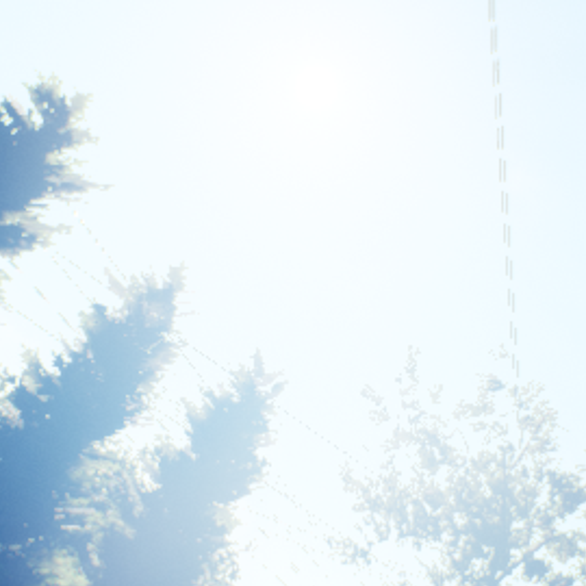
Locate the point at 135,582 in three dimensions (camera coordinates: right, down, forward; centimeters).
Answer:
(-439, 826, 1938)

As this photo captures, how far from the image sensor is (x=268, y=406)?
23831 millimetres

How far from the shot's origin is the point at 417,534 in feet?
116

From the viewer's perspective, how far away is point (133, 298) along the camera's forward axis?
19250mm

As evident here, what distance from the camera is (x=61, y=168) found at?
15.5 metres

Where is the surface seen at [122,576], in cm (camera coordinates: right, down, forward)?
(-489, 831, 1996)

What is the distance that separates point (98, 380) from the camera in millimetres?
17717

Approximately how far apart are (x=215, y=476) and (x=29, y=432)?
250 inches

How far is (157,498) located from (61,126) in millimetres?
10966

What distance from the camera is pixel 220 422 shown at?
73.5 ft

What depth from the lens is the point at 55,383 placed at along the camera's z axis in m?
17.2

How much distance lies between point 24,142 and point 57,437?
7.02 m

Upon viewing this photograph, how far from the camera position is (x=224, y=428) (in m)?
22.5

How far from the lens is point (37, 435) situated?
17.1 meters

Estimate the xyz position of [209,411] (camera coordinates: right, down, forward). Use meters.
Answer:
(-2.64, 3.94, 22.49)

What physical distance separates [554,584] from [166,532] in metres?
20.9

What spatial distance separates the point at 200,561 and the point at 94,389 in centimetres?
594

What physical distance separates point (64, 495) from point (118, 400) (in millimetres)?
2787
